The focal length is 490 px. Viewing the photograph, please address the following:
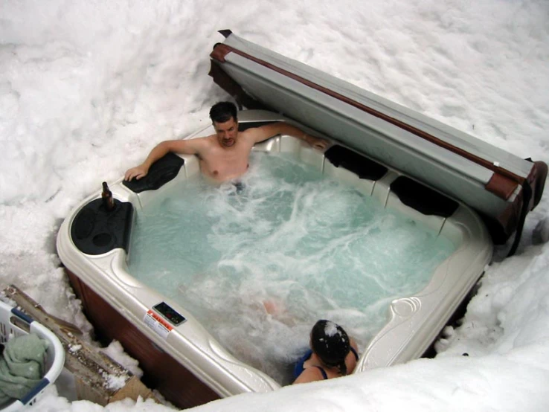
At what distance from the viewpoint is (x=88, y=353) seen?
1.92m

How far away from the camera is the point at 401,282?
2316 mm

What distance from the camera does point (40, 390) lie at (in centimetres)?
166

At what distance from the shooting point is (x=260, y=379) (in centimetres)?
177

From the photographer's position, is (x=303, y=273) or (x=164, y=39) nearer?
(x=303, y=273)

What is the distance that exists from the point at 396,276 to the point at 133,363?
1.28 metres

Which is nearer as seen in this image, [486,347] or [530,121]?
[486,347]

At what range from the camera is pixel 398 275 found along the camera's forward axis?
235cm

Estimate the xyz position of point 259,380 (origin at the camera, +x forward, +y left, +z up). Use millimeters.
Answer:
(1767, 52, -628)

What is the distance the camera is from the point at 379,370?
1409 millimetres

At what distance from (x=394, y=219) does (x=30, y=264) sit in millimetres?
1781

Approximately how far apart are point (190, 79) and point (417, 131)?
1516mm

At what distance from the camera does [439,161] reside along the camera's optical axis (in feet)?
6.67

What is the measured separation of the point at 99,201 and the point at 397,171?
1.52 m

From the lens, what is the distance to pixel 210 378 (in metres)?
1.83

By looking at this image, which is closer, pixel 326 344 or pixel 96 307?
pixel 326 344

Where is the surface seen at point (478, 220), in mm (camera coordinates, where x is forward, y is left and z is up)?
(2320, -965, -69)

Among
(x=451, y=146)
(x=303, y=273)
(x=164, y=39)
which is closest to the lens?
(x=451, y=146)

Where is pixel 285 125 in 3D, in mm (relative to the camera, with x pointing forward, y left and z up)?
(2836, -62, 466)

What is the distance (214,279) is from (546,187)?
1.68m

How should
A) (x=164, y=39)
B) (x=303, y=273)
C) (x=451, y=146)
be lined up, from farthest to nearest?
(x=164, y=39) > (x=303, y=273) > (x=451, y=146)

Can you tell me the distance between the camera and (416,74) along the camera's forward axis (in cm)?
297

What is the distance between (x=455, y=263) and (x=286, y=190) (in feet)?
3.37
